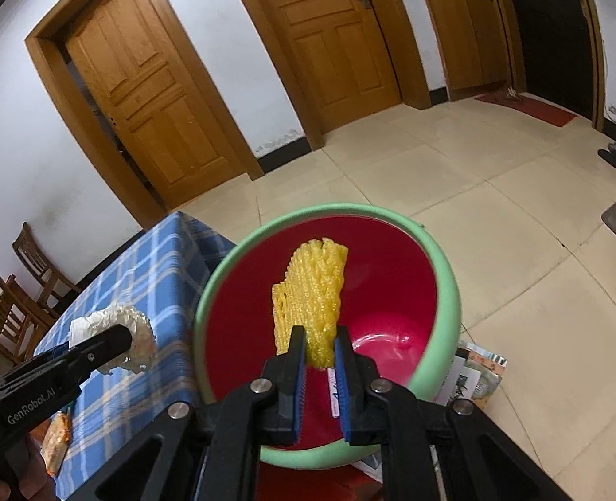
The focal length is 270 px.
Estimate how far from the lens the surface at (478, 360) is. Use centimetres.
Its depth is about 32.2 cm.
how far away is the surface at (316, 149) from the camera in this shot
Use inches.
It's about 68.4 in away.
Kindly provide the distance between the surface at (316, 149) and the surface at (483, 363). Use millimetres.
Close to 1664 mm.
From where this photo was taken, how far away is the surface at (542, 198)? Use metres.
0.773 m or so.
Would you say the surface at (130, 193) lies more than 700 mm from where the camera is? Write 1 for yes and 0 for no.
1
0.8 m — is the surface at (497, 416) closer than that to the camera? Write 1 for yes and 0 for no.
1
